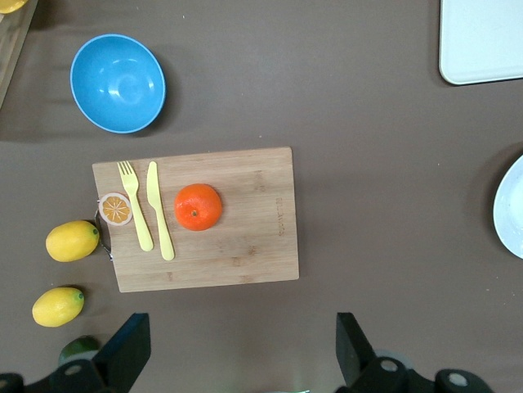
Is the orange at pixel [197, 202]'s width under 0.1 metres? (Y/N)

Y

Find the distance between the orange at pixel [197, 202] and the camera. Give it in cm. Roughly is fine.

about 48 centimetres

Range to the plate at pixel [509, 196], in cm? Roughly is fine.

about 54 centimetres

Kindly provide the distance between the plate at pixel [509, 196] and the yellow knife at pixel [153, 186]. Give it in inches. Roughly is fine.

about 24 inches

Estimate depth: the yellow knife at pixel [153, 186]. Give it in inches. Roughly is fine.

about 21 inches

